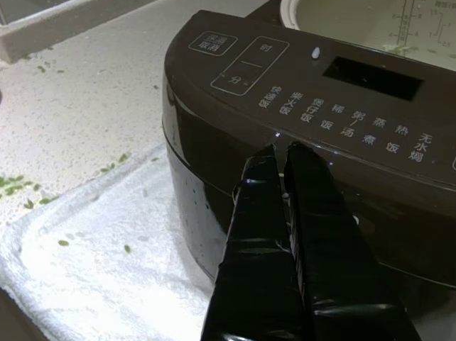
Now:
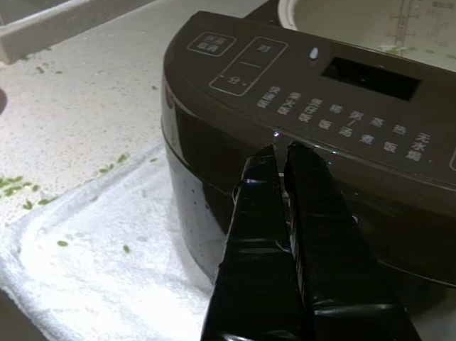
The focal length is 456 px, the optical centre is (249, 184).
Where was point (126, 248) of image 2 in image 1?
[127, 248]
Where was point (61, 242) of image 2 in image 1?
[62, 242]
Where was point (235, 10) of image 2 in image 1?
[237, 9]
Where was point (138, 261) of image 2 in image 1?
[139, 260]
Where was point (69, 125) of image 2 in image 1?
[71, 124]
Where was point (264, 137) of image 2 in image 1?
[265, 137]
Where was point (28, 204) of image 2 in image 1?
[29, 203]
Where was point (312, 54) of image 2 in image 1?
[314, 53]
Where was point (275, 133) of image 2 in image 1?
[277, 133]
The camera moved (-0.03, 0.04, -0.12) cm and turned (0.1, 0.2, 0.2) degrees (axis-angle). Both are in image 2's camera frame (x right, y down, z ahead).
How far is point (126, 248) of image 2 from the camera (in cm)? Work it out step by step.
Same point in image 1: (127, 248)
Lens distortion: small
Without the rotation = (127, 248) rotated by (-0.1, -0.2, -0.2) degrees = (125, 249)
Parallax in x = 125 - 126 = -1 px, too small to triangulate
Depth ≈ 37.9 cm
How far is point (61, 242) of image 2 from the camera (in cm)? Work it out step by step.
Same point in image 1: (62, 242)
Lens distortion: small
Without the rotation = (62, 242) rotated by (-0.1, -0.2, -0.2) degrees = (60, 244)
Parallax in y = 244 - 242 = 2 px, too small to triangulate
Depth ≈ 38.4 cm
